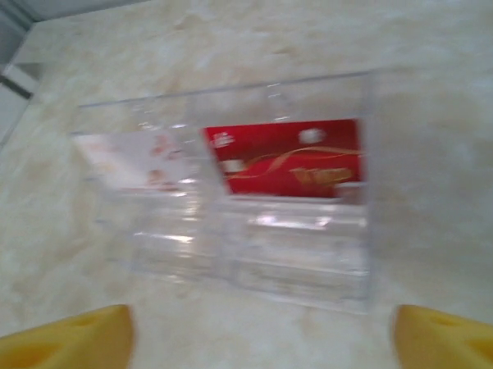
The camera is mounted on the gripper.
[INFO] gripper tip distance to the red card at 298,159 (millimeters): 97
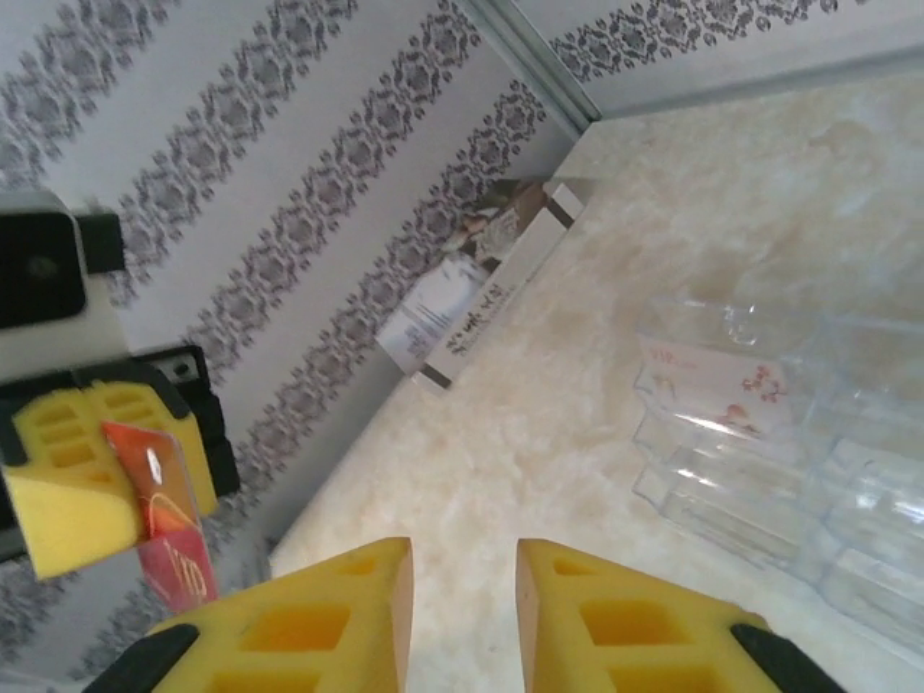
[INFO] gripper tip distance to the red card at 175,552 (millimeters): 87
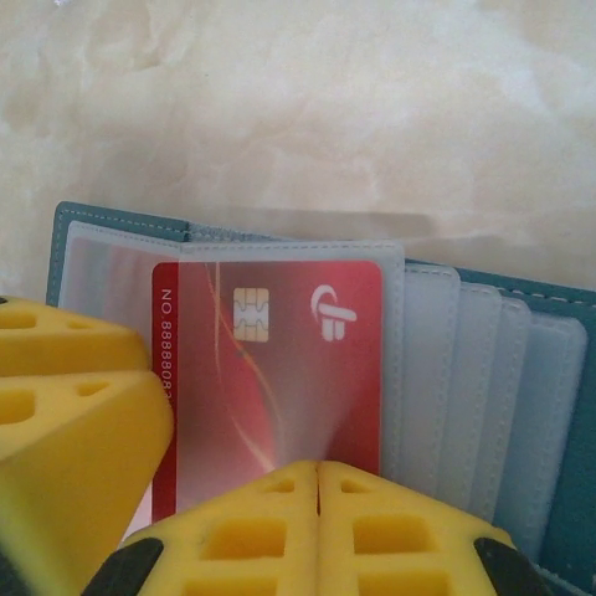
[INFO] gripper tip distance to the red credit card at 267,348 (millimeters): 29
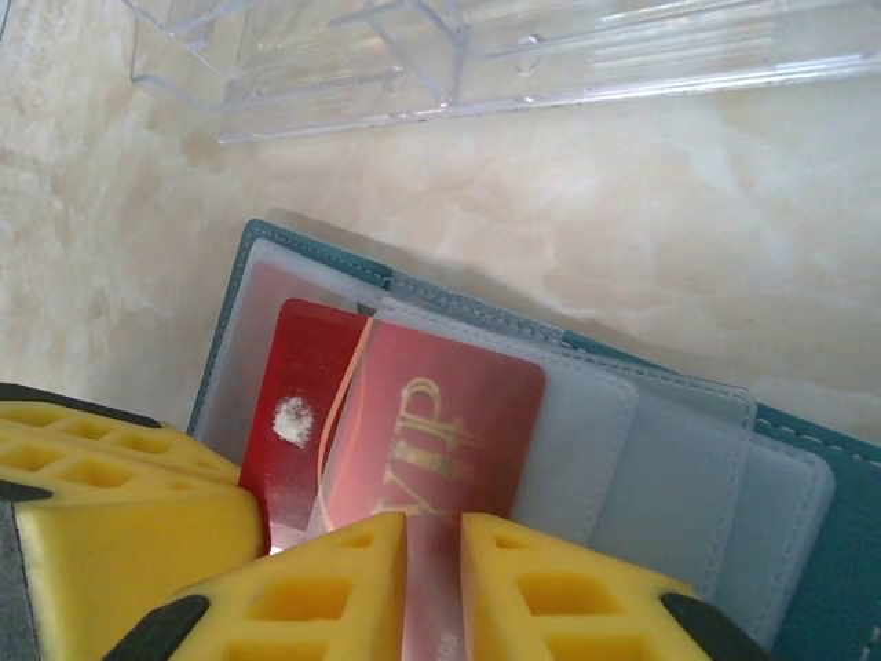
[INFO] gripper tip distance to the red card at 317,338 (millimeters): 44
